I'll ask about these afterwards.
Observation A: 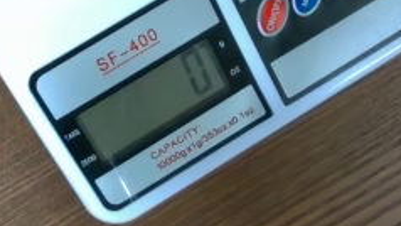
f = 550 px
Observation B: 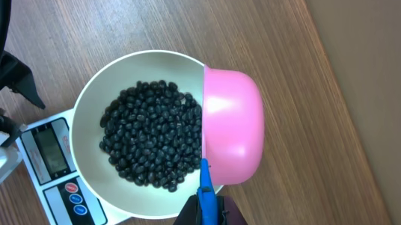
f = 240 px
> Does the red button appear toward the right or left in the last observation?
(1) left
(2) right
1
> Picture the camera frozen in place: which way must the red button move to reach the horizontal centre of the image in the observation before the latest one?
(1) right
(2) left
2
